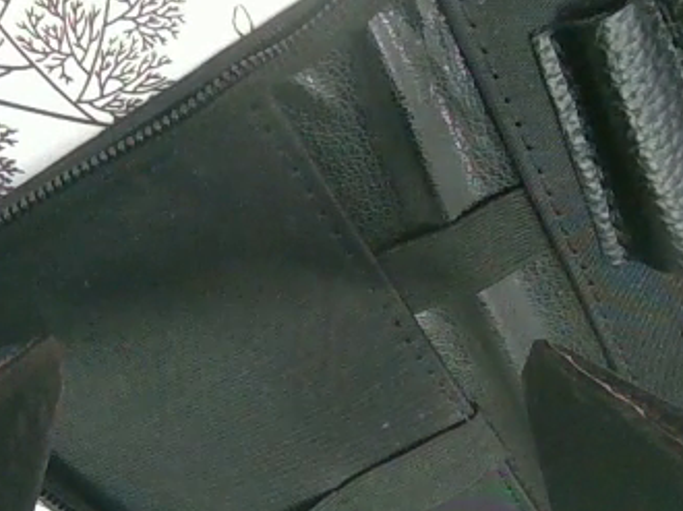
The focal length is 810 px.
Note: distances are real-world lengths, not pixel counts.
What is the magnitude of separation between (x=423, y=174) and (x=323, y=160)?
2.0 cm

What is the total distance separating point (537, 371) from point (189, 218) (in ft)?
0.222

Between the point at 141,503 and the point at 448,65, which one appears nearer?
the point at 448,65

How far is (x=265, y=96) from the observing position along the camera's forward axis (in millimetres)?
137

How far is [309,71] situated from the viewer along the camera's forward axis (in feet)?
0.448

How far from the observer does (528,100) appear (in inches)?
5.71

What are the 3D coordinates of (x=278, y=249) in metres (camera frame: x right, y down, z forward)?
(-0.012, -0.001, 0.150)

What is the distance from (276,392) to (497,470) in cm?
6.2

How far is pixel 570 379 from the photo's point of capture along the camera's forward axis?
0.422 feet

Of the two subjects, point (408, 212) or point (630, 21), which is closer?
point (630, 21)

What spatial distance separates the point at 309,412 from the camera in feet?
0.562

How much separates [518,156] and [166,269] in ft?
0.222

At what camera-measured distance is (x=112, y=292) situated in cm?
14.8

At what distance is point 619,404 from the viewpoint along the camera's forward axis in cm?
11.1

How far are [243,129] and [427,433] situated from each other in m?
0.085

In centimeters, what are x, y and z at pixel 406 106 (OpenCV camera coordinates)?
(1.1, -2.6, 14.5)

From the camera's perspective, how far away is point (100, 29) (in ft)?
0.438

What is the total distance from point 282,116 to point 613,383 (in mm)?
68

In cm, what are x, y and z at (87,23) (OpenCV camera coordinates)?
(-4.2, -3.8, 13.3)

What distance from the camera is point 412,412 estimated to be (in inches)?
7.07

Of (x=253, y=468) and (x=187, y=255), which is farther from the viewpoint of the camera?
(x=253, y=468)
